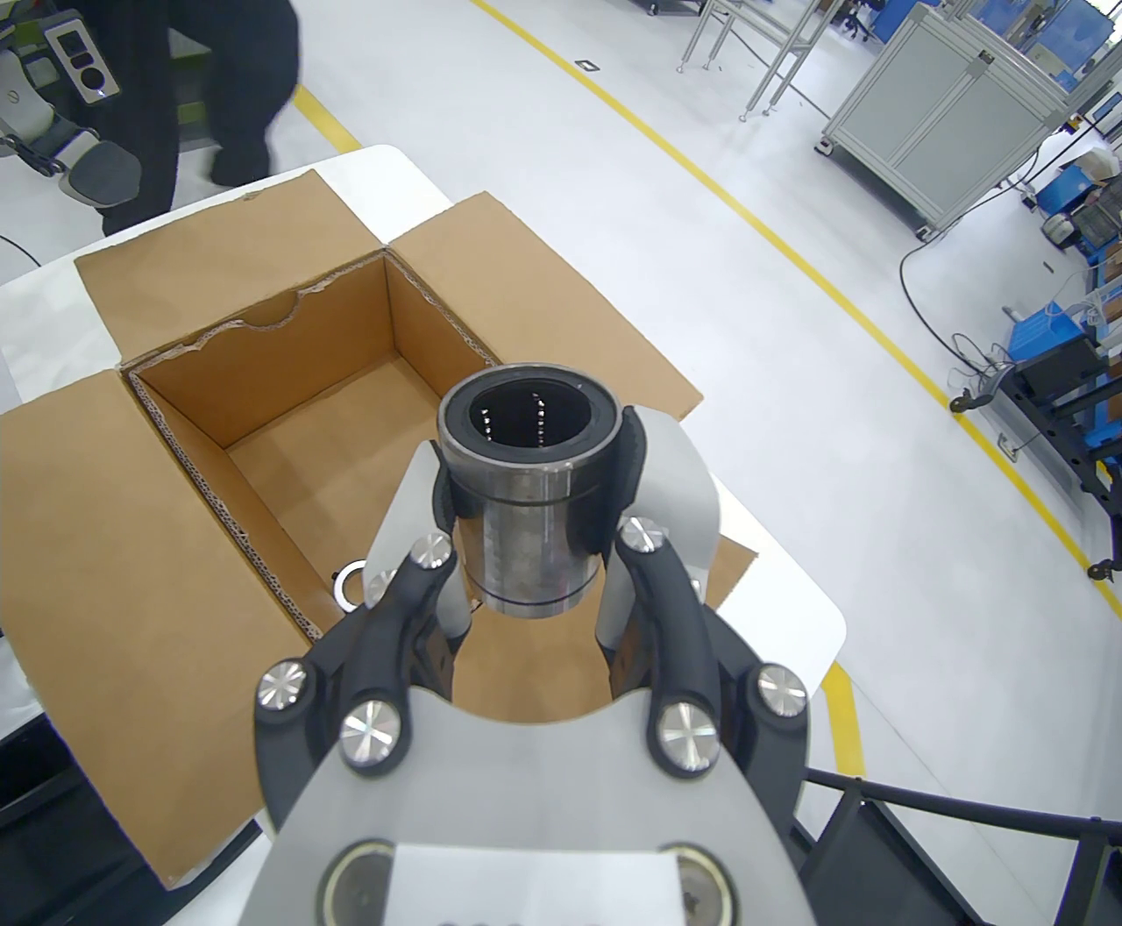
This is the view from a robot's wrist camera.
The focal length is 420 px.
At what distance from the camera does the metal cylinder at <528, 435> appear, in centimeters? 13.6 cm
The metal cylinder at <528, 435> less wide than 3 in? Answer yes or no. yes
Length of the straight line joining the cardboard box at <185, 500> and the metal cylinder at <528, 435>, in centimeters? 26.7 cm
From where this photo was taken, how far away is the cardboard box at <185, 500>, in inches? 10.6 in
